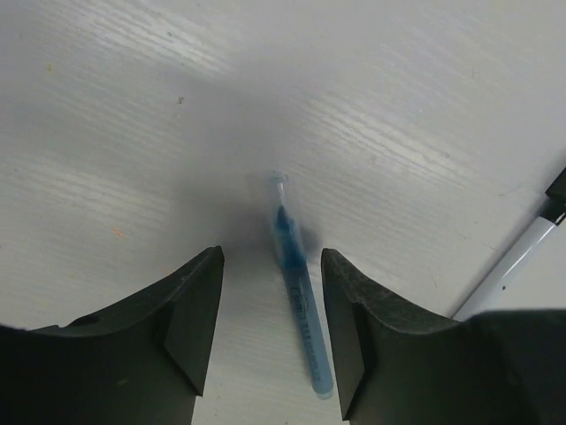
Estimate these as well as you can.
The gap from the gripper tips to the slim white plastic pen barrel located at (484,298) is around 0.115 meters.
